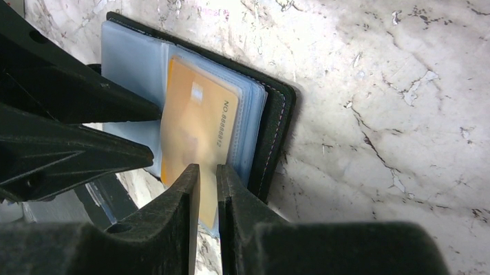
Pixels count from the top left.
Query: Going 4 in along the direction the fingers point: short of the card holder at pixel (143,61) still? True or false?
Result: false
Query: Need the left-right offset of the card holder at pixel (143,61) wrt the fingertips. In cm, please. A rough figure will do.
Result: 4 cm left
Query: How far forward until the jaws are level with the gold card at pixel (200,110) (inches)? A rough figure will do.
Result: 1 in
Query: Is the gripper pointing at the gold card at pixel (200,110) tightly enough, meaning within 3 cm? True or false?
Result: true
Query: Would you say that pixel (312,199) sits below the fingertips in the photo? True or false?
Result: true
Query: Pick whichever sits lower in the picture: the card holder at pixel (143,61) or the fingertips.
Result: the fingertips
